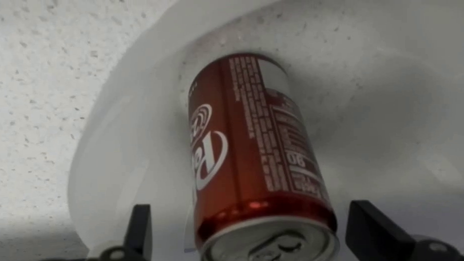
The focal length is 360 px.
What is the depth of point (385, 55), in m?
0.196
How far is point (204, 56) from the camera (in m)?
0.195
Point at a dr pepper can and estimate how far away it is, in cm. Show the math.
Position in the image: (252, 139)
Edge pixels: (193, 189), (312, 150)
Span in the image = √((312 - 193)² + (189 - 150)²) = 125 px
Real span ≈ 5.4 cm
Depth = focal length × real span / span in the image = 360 × 5.4 / 125 = 15.6 cm
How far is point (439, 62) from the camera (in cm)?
19.7
